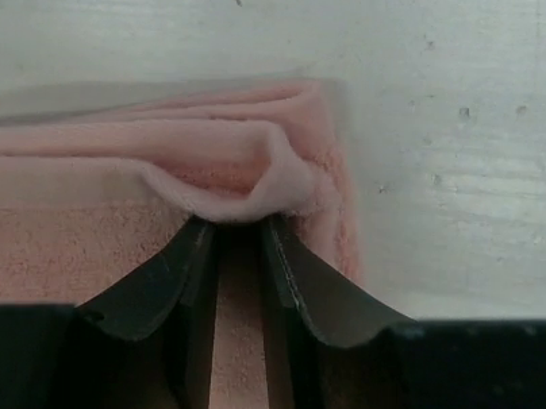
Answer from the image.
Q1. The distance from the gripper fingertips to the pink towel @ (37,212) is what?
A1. 58 mm

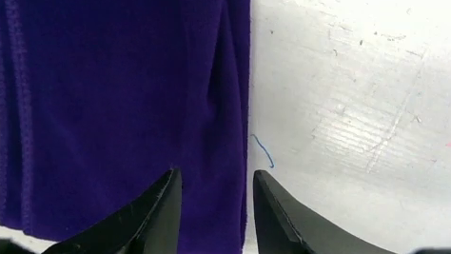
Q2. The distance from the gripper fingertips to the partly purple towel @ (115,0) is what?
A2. 108 mm

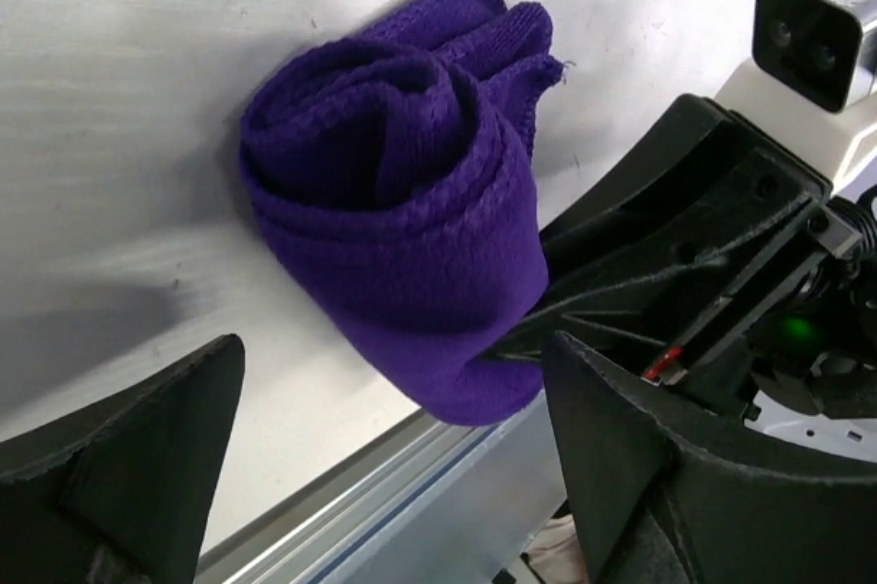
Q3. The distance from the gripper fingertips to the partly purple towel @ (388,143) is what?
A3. 52 mm

